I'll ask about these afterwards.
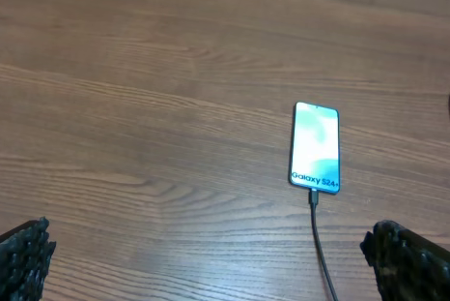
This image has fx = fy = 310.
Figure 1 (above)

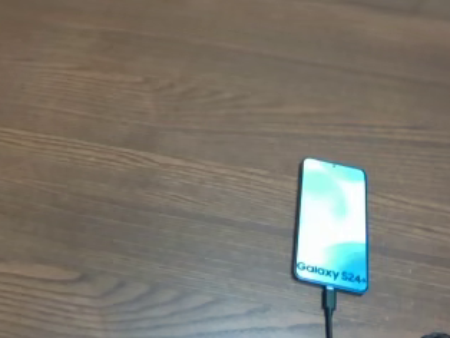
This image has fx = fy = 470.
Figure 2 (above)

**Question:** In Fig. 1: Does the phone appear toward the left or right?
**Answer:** right

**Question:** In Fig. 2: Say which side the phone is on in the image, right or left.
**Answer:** right

